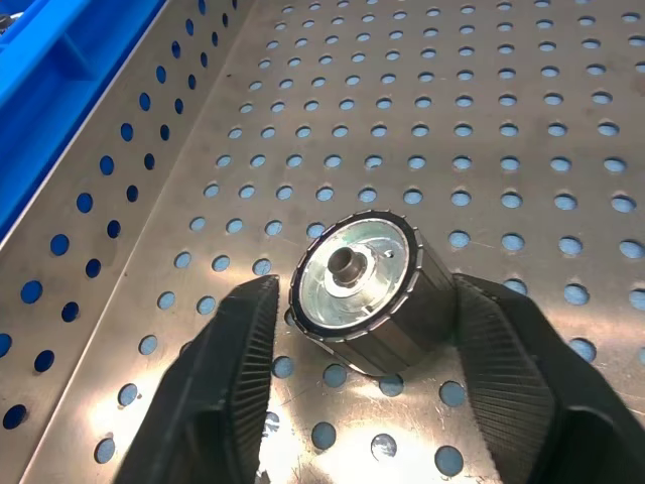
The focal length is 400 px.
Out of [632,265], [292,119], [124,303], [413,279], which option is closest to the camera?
[413,279]

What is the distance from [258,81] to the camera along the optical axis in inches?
7.64

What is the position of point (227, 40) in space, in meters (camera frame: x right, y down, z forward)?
(-0.047, -0.106, 0.209)

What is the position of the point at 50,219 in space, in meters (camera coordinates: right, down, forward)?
(-0.082, -0.007, 0.122)

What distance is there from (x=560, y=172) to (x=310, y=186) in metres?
0.086

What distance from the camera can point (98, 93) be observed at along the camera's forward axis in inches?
5.73

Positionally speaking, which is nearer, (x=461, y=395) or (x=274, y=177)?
(x=461, y=395)

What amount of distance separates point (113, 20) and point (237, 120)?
0.200 ft

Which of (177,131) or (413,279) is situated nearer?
(413,279)

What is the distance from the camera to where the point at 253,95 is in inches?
7.43

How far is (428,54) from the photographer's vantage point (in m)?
0.181

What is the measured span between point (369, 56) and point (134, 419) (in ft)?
0.574

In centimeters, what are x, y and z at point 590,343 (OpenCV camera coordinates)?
(7.2, 2.7, 10.3)

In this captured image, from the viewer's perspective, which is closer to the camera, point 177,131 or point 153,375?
point 153,375

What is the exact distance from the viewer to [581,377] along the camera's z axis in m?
0.061

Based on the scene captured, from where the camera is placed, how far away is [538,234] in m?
0.122

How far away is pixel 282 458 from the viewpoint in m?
0.106

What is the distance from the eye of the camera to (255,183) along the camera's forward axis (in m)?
0.159

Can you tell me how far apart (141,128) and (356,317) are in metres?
0.117

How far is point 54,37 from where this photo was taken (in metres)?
0.127

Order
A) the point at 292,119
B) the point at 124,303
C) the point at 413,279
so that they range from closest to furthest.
the point at 413,279, the point at 124,303, the point at 292,119

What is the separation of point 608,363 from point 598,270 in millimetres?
27

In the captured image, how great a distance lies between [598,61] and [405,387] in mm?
149
